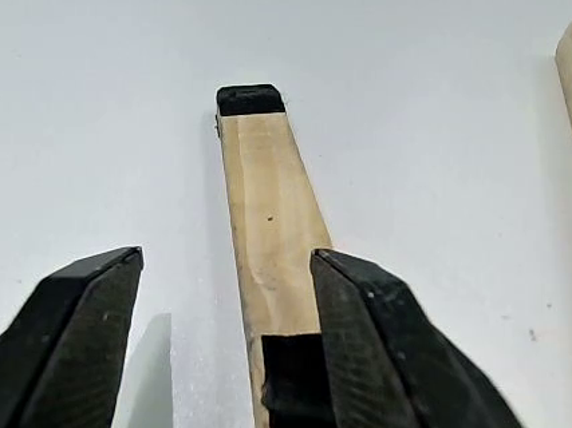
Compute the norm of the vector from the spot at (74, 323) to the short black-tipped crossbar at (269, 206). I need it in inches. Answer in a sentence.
Going straight from the spot at (74, 323) to the short black-tipped crossbar at (269, 206) covers 2.9 inches.
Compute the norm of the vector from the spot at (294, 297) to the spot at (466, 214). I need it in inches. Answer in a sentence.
Going straight from the spot at (294, 297) to the spot at (466, 214) covers 2.9 inches.
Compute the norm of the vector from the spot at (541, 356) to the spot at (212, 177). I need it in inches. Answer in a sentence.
Going straight from the spot at (541, 356) to the spot at (212, 177) covers 4.4 inches.
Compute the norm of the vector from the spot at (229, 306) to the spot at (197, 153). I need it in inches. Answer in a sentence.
Going straight from the spot at (229, 306) to the spot at (197, 153) covers 2.8 inches.
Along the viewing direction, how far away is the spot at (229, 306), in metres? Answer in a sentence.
The distance between the lens and the spot at (229, 306) is 0.114 metres.
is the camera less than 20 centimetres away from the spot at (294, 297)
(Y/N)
Y.
